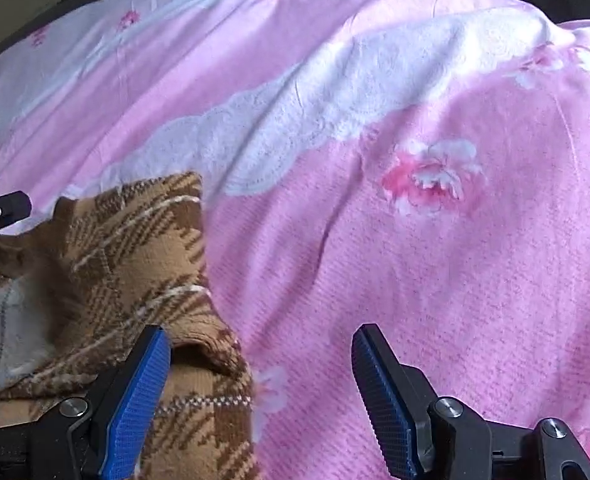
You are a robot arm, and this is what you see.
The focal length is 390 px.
### Compare the depth of the spot at [62, 286] and the spot at [71, 120]. Which is farther?
the spot at [71, 120]

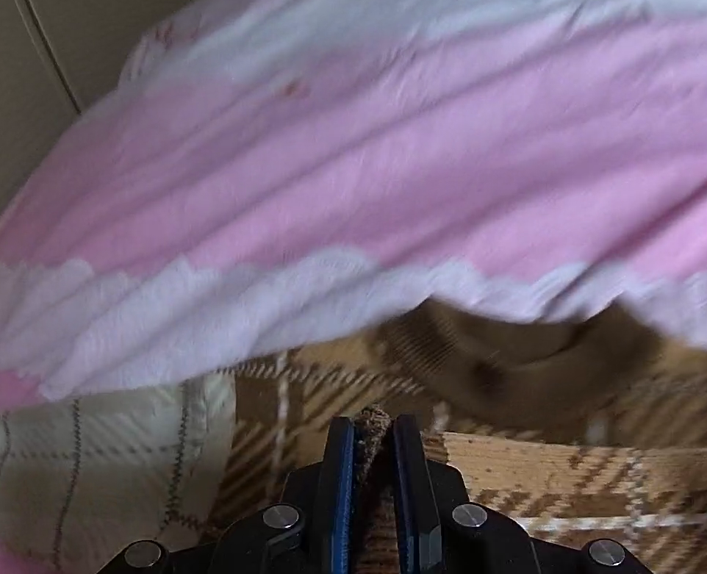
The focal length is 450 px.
### Compare the depth of the spot at [539, 136] and the spot at [101, 239]. Which is farther?
the spot at [101, 239]

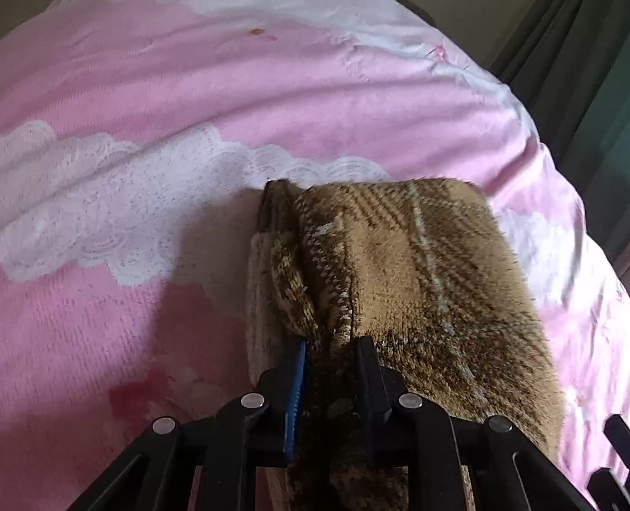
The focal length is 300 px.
### Compare the depth of the spot at [562, 365] and the spot at [417, 187]. Which is farther?
the spot at [562, 365]

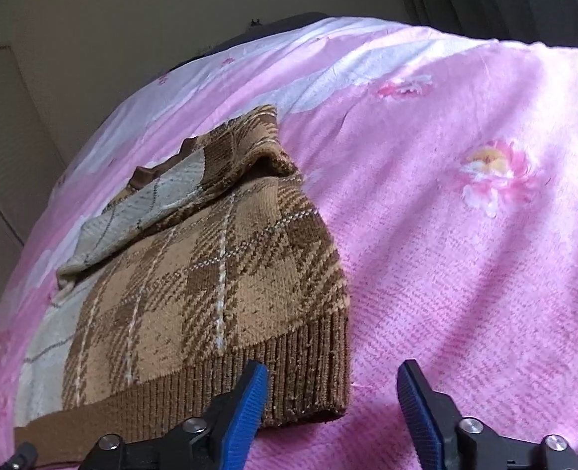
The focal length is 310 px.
### Compare the depth of the spot at [98, 243] and the spot at [162, 396]. Which is farther?
the spot at [98, 243]

